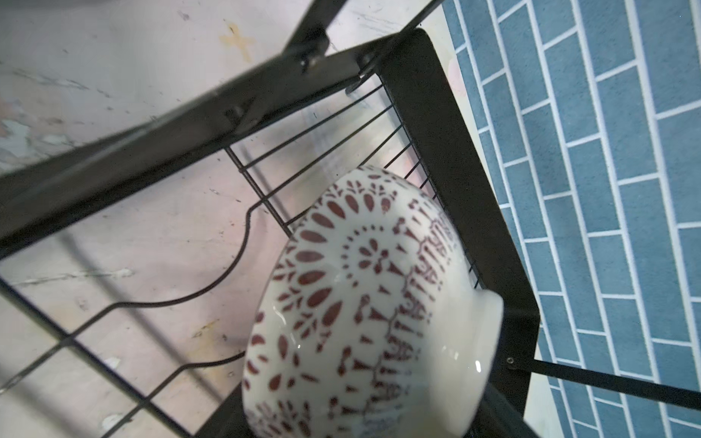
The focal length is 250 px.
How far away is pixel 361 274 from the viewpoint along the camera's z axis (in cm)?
6.5

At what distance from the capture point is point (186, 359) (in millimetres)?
128

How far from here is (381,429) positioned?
6.2 cm

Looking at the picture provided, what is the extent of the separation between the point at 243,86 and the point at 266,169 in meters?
0.103

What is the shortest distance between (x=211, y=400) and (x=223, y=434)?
3.45 inches

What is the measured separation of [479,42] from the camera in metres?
0.392

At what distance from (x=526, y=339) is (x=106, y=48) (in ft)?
1.210

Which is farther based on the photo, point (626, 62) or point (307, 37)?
point (626, 62)

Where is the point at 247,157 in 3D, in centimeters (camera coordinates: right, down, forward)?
(-6.5, -3.6, 16.6)

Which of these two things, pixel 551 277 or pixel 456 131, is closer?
pixel 456 131

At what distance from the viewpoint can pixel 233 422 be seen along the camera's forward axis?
0.068 meters

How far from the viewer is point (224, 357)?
13.8 centimetres

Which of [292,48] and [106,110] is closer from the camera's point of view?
[292,48]

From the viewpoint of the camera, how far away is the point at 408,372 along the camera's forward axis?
0.204 feet

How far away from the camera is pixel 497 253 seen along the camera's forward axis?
0.253m

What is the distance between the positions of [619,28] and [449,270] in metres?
0.412

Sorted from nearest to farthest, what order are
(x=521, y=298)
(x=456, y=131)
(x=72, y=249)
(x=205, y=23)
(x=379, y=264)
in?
(x=379, y=264)
(x=72, y=249)
(x=205, y=23)
(x=456, y=131)
(x=521, y=298)

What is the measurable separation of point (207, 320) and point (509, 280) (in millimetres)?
273

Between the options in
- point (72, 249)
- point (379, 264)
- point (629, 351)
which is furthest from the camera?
point (629, 351)

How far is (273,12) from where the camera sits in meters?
0.198

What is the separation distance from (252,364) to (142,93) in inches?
5.77

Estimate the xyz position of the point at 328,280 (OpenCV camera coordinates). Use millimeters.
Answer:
(-5, 15, 65)

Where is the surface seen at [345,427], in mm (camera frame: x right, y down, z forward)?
(-1, 49, 62)
